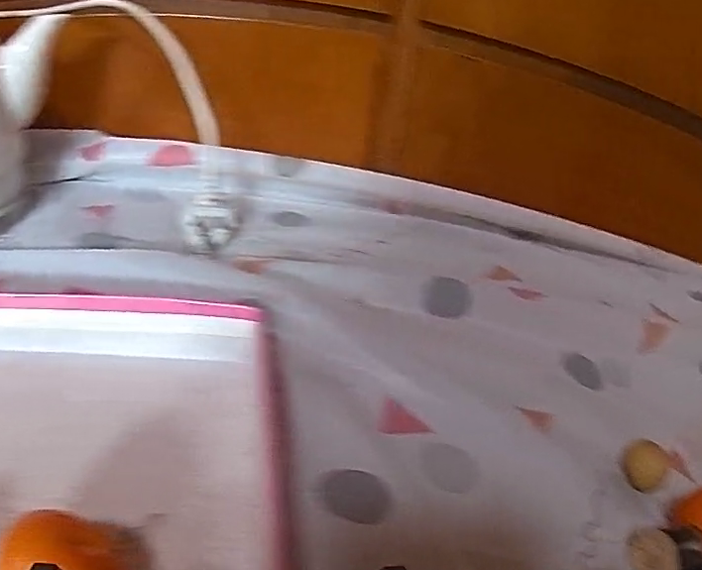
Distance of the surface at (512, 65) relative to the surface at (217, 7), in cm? 24.1 cm
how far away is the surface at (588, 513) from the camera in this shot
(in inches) 10.2 in
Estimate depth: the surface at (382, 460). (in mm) 253 mm
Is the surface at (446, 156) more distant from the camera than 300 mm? yes
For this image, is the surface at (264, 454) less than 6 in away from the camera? no
